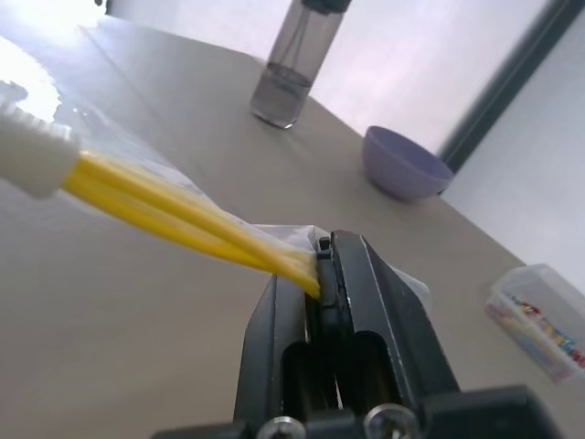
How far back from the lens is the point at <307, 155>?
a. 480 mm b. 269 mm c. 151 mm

a

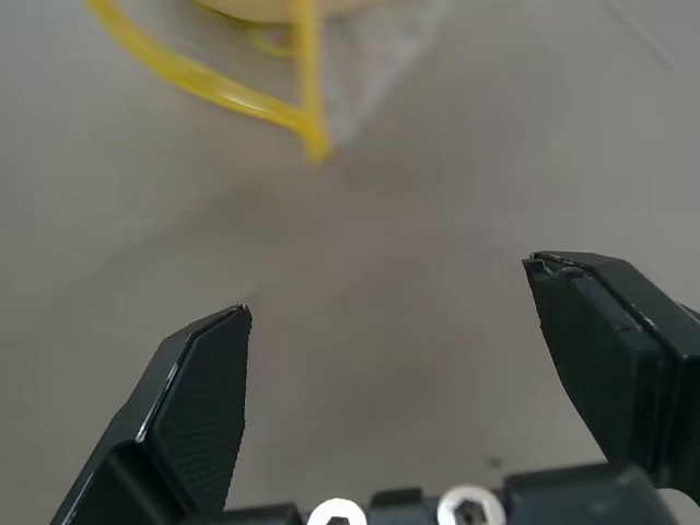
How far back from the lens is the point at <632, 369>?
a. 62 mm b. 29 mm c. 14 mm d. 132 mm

a

